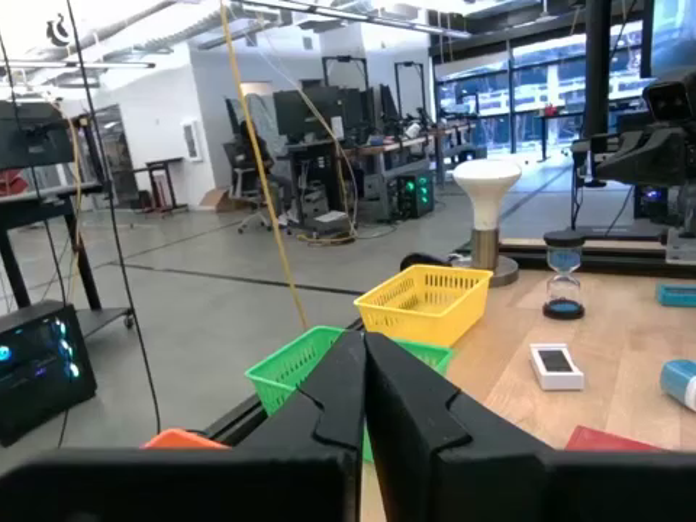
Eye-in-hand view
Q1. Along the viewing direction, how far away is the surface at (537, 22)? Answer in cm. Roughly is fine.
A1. I'd estimate 469 centimetres.

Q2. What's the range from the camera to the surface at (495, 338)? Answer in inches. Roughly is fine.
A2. It's about 21 inches away.

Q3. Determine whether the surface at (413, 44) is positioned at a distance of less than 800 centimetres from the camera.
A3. yes

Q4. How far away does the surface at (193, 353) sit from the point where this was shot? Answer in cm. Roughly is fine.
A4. Roughly 244 centimetres.

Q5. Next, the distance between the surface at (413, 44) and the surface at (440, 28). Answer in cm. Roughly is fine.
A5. Close to 30 centimetres.

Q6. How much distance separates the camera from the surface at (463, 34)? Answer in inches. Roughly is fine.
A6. It's roughly 189 inches from the lens.

